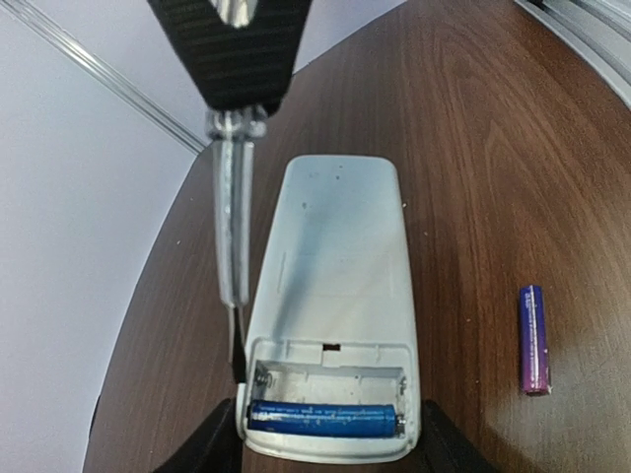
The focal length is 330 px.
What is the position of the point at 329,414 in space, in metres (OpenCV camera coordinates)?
(0.002, 0.047, 0.085)

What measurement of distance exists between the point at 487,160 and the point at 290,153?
240mm

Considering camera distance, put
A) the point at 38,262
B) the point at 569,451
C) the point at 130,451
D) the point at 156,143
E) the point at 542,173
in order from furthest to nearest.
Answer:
the point at 156,143
the point at 38,262
the point at 130,451
the point at 542,173
the point at 569,451

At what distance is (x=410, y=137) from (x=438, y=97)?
47 millimetres

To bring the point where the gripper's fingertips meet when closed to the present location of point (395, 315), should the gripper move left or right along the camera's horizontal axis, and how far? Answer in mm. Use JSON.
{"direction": "right", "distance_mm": 22}

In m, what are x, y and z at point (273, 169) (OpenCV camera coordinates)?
(-0.058, -0.088, 0.372)

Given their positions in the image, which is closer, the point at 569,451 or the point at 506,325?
the point at 569,451

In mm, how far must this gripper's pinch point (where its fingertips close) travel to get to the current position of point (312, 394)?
9

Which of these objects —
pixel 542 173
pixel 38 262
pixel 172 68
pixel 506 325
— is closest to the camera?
pixel 506 325

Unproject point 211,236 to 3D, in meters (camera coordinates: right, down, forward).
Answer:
(-0.140, -0.013, 0.397)

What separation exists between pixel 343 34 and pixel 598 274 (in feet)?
1.870

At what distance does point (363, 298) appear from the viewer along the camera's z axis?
0.347 feet

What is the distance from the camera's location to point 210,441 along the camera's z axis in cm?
6.7

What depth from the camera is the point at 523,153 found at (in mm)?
160

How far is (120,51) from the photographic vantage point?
1.927 feet

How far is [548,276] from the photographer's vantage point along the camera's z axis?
121 millimetres

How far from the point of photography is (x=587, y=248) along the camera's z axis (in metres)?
0.113

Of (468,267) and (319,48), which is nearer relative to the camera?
(468,267)

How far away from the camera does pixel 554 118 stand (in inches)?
6.05

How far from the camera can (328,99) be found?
0.381m

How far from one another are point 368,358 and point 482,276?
0.268 ft

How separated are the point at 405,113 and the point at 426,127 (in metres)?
0.035

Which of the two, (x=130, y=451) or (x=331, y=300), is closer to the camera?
(x=331, y=300)

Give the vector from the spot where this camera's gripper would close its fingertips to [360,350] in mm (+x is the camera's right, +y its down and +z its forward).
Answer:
(10, -22, 3)

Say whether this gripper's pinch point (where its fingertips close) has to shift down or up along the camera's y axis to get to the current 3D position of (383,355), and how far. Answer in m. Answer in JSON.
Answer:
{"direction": "up", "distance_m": 0.020}

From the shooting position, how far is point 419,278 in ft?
0.555

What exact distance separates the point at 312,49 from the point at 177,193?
0.415 metres
